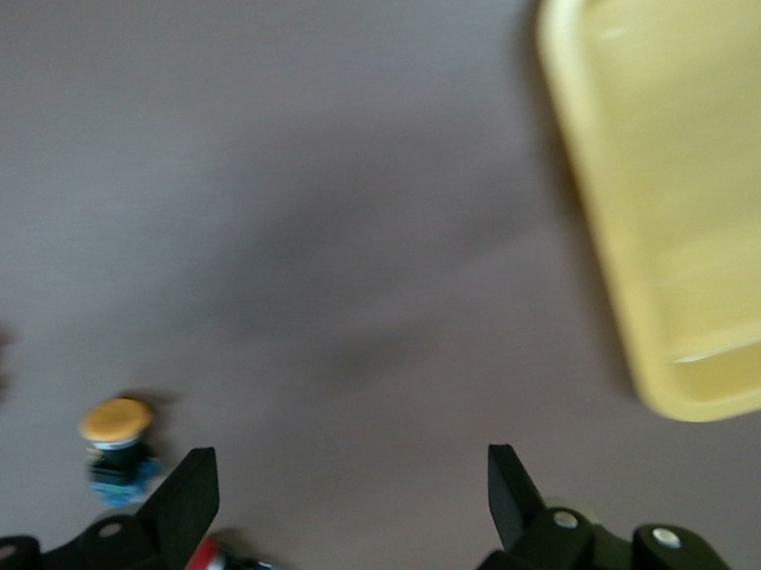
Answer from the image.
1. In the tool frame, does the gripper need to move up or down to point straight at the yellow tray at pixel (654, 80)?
You'd move up.
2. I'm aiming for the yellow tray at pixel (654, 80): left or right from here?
That's right.
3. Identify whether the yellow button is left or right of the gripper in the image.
Easy: left.
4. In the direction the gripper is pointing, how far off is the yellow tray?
Around 8.1 centimeters forward.
